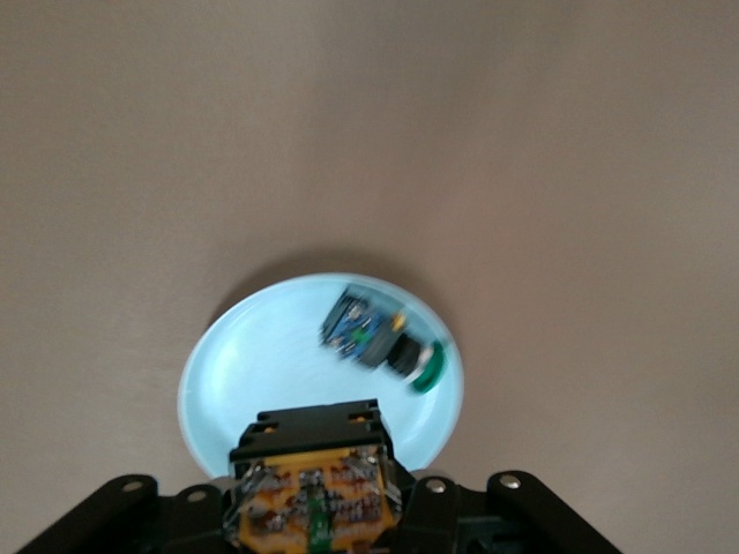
Give the depth of the blue-and-teal switch seen at column 374, row 335 relative to the camera. (in cm) 27.4
Which one is more distant from the lens: the light blue plate seen at column 260, row 359 or the orange switch seen at column 313, row 480? light blue plate
Quick sanity check: the point at column 342, row 486 more than 5cm out from the camera? (Y/N) Y
what's the real distance the light blue plate seen at column 260, row 359 to the blue-and-teal switch seen at column 374, row 335
(in cm) 8.2
The point at column 337, row 347 — depth? (in cm) 27.5
The point at column 69, row 389 is less than 10cm from camera, true? (Y/N) N
farther from camera: the point at column 348, row 262 or the point at column 228, row 67? point at column 348, row 262
